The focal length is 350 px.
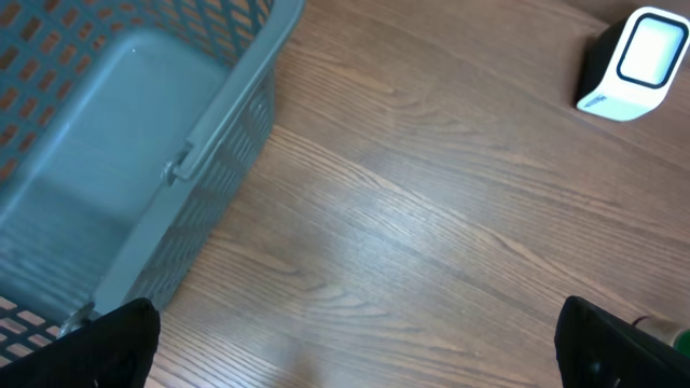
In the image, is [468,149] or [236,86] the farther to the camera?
[468,149]

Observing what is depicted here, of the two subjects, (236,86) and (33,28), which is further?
(33,28)

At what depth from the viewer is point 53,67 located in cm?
40.6

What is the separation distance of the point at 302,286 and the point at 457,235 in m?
0.222

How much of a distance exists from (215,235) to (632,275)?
1.924ft

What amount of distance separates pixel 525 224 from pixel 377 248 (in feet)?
0.701

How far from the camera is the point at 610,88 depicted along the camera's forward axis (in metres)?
0.462

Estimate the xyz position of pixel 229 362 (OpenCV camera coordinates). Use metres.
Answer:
(-0.149, 0.213, 0.443)

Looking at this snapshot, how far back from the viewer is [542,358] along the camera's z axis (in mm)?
475

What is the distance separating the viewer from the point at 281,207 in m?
0.468

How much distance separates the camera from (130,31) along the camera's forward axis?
0.463 m

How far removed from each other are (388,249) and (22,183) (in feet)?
1.560

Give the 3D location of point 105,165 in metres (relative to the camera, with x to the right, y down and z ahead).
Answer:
(-0.314, -0.039, 0.452)

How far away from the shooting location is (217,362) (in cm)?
44.2

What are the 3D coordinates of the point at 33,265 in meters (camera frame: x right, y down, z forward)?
(-0.388, 0.088, 0.430)

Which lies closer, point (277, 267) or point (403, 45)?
point (277, 267)

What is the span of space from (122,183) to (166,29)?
20.8cm

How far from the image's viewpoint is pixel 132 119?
46.2 centimetres

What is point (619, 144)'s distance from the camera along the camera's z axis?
1.694ft

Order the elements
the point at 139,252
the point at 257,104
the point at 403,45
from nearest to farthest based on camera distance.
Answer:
the point at 139,252 → the point at 257,104 → the point at 403,45

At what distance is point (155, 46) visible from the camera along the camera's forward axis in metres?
0.474

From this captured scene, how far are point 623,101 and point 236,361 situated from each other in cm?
61.8

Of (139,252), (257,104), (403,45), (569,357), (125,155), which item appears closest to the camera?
(569,357)
